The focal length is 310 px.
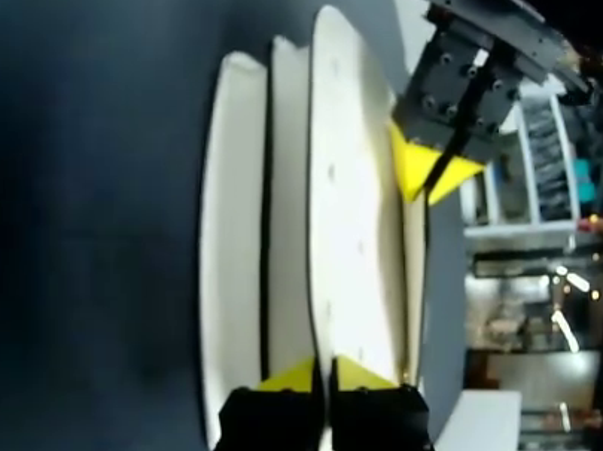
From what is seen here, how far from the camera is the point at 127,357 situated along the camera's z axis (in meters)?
0.094

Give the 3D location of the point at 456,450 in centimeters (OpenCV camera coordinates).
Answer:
(24.6, 36.6, 37.2)

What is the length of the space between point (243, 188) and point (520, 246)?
2.940 m

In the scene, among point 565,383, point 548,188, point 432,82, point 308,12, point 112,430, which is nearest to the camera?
point 112,430

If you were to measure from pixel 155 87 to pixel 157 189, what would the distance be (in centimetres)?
4.3

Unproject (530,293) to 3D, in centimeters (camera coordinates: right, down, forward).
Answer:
(278.0, 81.9, 305.2)

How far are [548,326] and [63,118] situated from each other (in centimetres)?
430.4

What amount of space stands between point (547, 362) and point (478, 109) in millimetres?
4298

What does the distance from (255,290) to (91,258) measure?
7.5 cm

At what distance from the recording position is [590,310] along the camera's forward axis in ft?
8.162

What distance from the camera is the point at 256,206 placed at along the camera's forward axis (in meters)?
0.147

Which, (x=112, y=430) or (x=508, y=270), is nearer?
(x=112, y=430)

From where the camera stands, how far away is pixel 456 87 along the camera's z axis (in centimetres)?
11.6

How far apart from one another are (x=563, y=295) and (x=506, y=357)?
3.577 feet

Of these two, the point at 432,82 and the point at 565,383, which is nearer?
the point at 432,82

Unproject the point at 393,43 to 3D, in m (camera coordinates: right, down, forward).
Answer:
(0.120, -0.247, 0.363)

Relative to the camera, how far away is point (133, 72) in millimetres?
103

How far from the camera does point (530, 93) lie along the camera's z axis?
1966mm

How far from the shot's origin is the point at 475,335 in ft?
11.561

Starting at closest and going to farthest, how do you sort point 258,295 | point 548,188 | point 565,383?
1. point 258,295
2. point 548,188
3. point 565,383

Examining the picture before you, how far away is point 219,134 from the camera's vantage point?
0.136 metres

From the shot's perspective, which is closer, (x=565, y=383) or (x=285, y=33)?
(x=285, y=33)

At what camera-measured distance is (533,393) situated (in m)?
2.767
